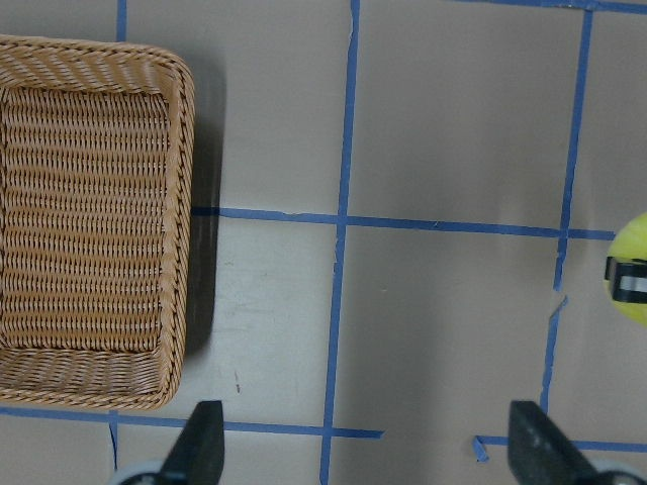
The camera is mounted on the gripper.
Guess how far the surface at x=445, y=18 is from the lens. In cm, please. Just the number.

48.2

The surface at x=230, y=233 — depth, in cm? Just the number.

50.2

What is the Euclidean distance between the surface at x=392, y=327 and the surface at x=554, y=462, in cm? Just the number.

40.0

